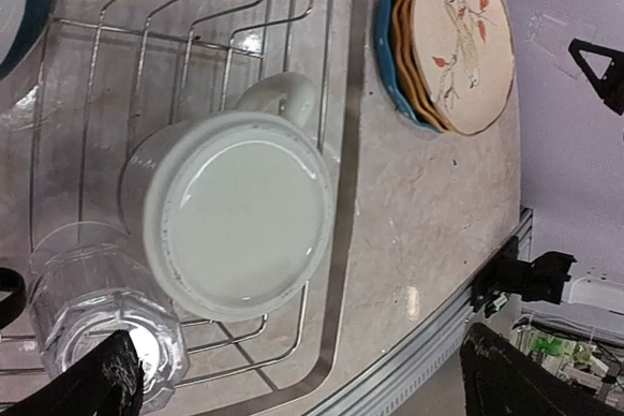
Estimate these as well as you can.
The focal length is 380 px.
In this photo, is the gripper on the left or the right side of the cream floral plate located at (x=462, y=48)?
Left
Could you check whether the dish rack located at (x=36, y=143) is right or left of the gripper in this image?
Left
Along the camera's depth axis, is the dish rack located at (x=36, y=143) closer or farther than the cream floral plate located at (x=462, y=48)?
Closer
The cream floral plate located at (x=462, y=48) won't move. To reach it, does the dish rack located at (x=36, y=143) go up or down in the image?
Up
